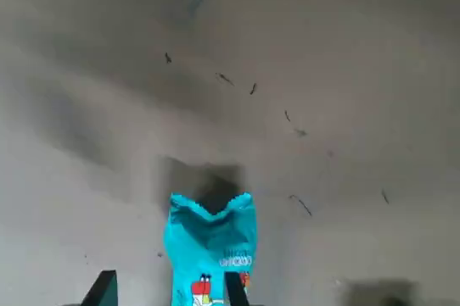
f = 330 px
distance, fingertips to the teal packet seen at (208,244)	1.2 inches
